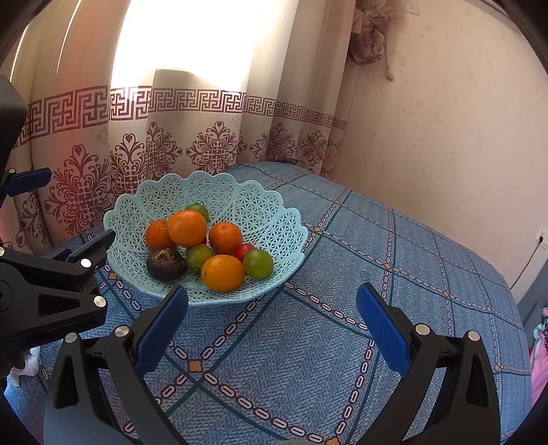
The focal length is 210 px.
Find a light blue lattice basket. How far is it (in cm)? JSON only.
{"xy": [273, 227], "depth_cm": 26.5}
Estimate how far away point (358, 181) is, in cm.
110.0
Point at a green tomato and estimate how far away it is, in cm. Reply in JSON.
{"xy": [257, 260], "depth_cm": 19.5}
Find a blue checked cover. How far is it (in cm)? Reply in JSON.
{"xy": [290, 364], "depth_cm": 15.2}
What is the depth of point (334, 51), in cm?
56.3
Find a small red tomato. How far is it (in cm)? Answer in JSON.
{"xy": [242, 249], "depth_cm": 22.1}
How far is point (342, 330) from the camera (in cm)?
18.8
